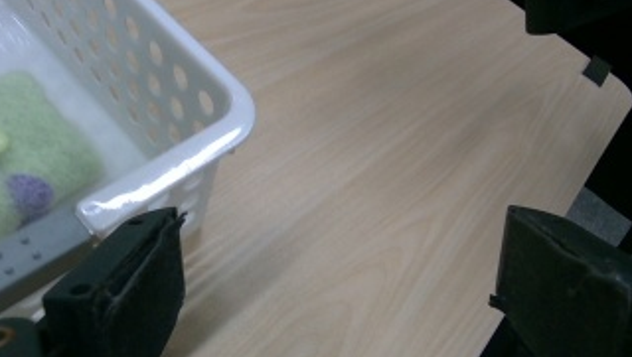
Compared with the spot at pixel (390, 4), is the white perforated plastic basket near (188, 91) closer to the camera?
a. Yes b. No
a
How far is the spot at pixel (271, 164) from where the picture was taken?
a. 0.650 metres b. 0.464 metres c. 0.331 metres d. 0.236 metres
d
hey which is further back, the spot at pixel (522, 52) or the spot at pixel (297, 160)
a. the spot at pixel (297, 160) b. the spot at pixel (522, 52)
b
